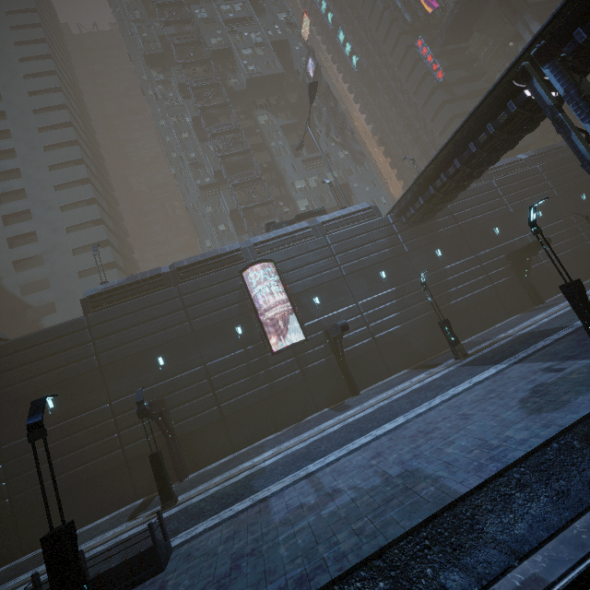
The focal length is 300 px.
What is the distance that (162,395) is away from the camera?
748 inches

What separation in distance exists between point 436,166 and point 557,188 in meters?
19.2

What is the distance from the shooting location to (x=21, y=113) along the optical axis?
3812 cm

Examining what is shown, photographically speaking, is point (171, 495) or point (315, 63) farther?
point (315, 63)

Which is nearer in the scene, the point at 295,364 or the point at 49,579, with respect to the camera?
the point at 49,579

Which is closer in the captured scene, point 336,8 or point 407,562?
point 407,562

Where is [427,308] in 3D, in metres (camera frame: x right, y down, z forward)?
(10.52, 1.06, 23.47)

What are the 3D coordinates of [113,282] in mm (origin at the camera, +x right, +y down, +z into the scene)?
(-13039, -896, 21234)

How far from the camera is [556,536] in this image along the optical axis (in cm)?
482

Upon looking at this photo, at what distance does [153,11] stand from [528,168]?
6277cm

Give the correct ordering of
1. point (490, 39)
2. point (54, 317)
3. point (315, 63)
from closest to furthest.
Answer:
point (54, 317), point (315, 63), point (490, 39)

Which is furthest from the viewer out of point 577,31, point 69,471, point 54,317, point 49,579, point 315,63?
point 315,63

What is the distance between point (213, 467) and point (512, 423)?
15.8 m

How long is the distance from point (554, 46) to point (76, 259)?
43.1 meters

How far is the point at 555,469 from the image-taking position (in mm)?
6387

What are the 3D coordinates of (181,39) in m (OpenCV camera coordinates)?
(-16.46, -36.99, 42.66)

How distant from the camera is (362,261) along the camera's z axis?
77.9 ft

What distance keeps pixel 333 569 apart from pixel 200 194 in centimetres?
4025

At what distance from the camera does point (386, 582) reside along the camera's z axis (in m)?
5.38

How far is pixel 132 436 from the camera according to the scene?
713 inches

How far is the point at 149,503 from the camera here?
51.3 ft

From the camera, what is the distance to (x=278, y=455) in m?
14.3

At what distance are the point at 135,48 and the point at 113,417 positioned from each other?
57.4 m
